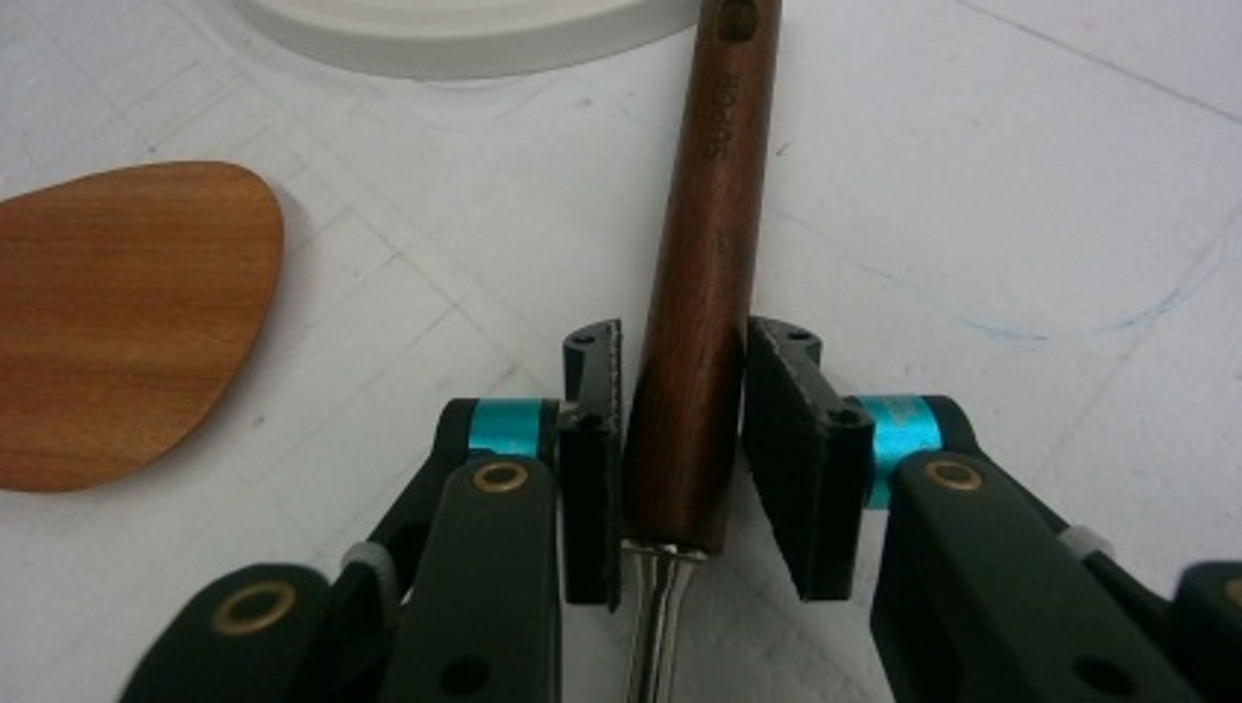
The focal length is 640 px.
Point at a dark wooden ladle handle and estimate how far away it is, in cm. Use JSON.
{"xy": [710, 250], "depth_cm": 9.4}
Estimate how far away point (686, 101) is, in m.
0.11
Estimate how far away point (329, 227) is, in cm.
14.1
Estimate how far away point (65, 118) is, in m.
0.17
